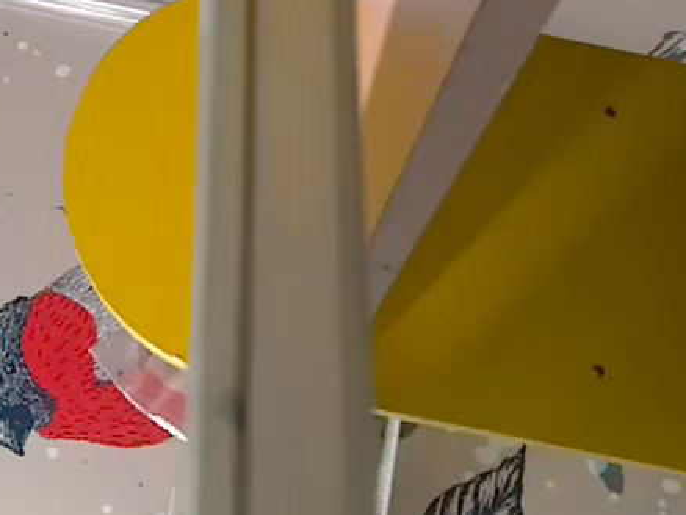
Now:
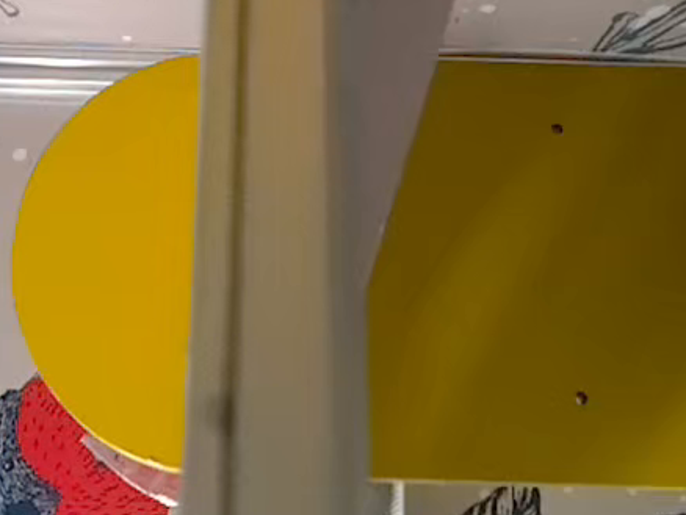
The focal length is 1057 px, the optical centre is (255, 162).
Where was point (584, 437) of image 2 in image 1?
[595, 408]
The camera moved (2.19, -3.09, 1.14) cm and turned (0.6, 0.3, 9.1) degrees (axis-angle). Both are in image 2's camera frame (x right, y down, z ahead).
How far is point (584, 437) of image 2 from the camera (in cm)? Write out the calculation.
Same point in image 1: (595, 408)
Lens distortion: small, but non-square pixels can throw off triangulation
Depth by eye ≈ 48.1 cm
